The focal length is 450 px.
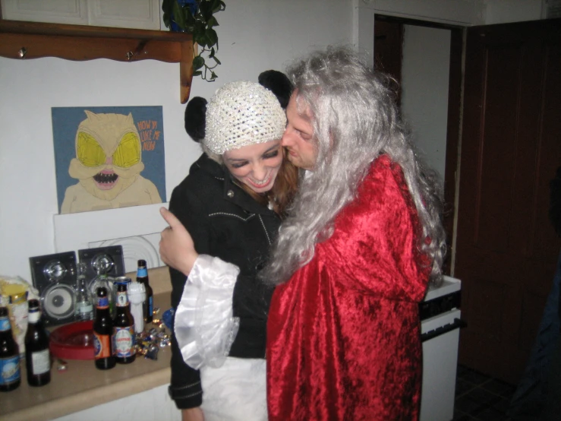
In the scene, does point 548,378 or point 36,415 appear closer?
point 36,415

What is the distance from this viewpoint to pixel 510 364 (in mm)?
2598

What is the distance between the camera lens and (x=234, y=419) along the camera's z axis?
1.11 metres

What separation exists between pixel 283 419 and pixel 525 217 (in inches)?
74.9

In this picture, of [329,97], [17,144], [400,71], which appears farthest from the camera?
[400,71]

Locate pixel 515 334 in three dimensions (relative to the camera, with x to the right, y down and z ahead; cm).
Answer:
(134, 70, 254)

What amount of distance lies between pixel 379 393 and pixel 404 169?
1.90 ft

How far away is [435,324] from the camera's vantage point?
192 cm

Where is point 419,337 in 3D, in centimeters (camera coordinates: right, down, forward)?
(39, 35, 124)

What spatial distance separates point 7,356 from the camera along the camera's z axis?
1.21 metres

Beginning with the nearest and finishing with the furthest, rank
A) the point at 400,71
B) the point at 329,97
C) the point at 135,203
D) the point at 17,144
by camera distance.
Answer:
the point at 329,97
the point at 17,144
the point at 135,203
the point at 400,71

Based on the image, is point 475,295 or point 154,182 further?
point 475,295

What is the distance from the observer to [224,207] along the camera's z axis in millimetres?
1118

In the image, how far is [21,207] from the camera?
1.55 m

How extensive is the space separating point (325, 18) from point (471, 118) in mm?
1091

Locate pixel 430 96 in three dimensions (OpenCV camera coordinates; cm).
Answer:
(100, -76, 298)

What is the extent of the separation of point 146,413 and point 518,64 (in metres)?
2.38

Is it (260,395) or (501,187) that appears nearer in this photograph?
(260,395)

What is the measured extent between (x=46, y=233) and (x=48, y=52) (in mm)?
624

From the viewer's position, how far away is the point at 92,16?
4.29 feet

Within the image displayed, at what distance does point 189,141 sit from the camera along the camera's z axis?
1.88 m

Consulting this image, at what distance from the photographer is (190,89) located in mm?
1795

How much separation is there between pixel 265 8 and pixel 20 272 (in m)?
1.45
